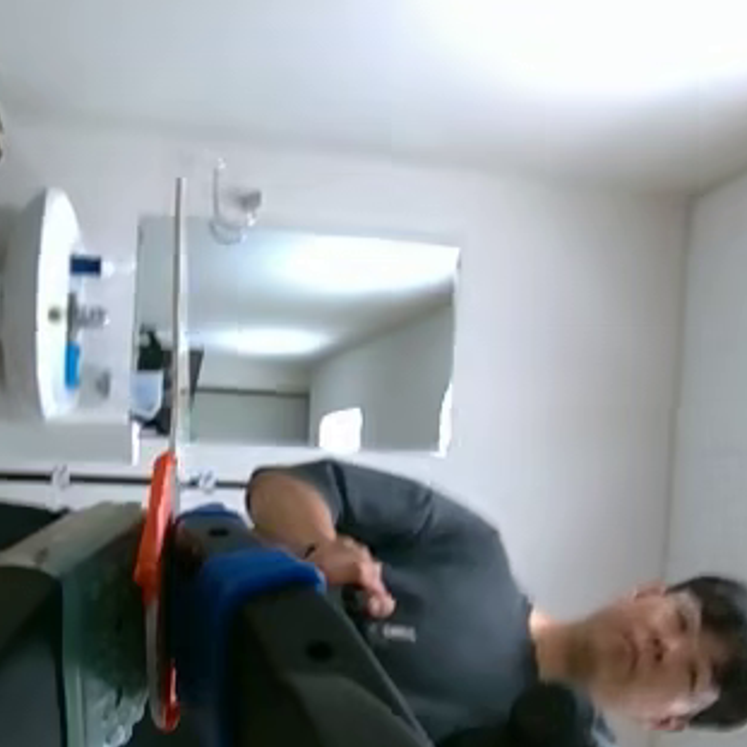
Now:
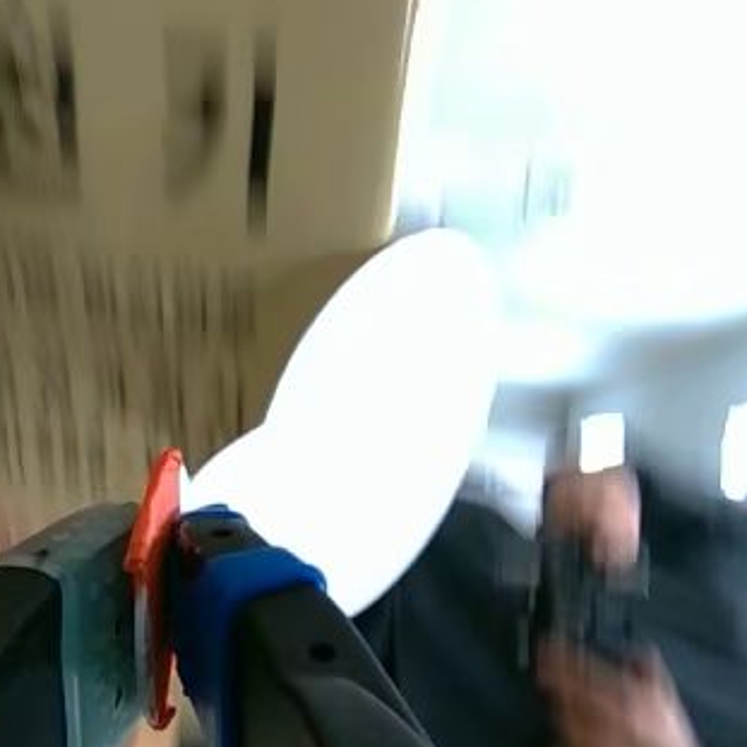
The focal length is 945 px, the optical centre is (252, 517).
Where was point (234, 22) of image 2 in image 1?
out of view
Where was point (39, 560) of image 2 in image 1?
on the gripper
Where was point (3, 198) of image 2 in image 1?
out of view
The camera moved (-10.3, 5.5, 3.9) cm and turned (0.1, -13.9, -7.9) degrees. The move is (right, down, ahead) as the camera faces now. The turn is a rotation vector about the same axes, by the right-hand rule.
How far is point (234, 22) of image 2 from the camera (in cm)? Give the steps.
Same point in image 1: out of view, so can't triangulate
Depth ≈ 12.7 cm
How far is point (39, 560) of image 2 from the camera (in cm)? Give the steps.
Same point in image 1: it moves with the camera, so can't triangulate
Depth ≈ 10.4 cm
